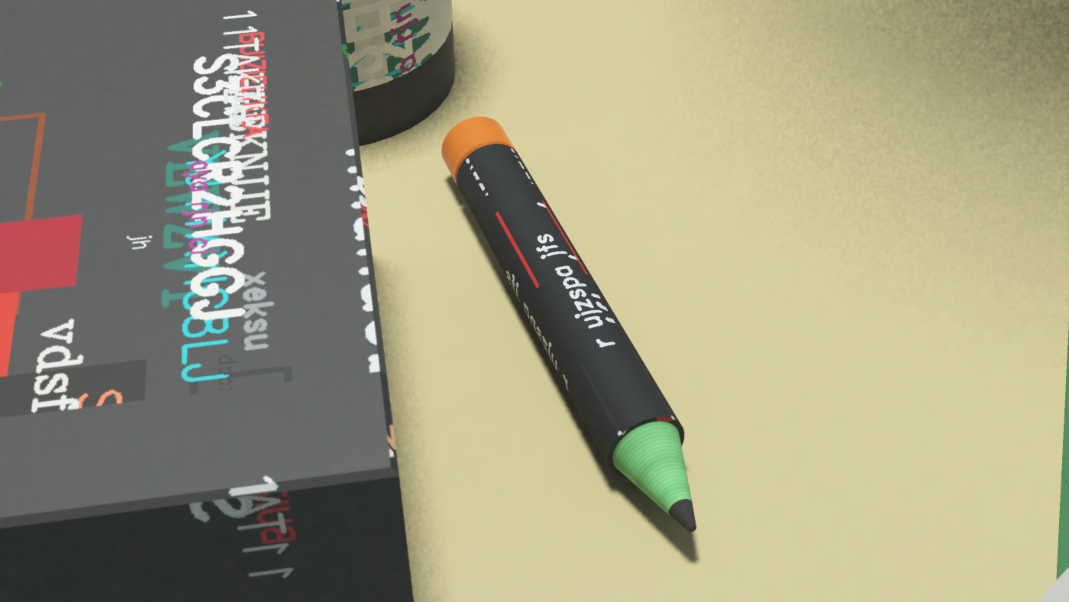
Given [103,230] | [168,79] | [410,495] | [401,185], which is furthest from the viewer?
[401,185]

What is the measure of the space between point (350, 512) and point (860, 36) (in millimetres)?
242

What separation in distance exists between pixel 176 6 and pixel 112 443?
0.304ft

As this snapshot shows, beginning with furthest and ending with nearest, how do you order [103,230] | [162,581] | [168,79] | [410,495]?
[410,495] → [168,79] → [103,230] → [162,581]

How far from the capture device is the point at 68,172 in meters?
0.207

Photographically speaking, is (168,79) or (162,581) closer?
(162,581)

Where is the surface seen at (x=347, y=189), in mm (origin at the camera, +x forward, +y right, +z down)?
(203, -25, -15)

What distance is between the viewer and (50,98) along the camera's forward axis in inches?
8.64

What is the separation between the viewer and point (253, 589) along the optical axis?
176 mm

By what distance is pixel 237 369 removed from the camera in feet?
0.584

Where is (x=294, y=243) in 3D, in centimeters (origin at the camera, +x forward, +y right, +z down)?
(19.5, -3.1, -0.7)

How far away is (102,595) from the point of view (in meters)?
0.172

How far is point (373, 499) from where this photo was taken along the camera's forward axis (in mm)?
168

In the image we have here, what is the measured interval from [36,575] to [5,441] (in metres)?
0.015

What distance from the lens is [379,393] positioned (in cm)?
17.5

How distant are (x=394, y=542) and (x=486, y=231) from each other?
13.8cm

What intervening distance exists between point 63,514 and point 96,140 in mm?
68

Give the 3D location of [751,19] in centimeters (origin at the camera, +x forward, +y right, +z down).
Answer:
(37.7, 5.4, -7.0)

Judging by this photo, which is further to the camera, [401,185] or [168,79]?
[401,185]

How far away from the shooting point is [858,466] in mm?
268

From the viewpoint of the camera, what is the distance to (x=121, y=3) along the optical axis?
238 millimetres

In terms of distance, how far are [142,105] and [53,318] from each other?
0.045 meters

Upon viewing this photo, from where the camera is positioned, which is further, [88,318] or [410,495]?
[410,495]
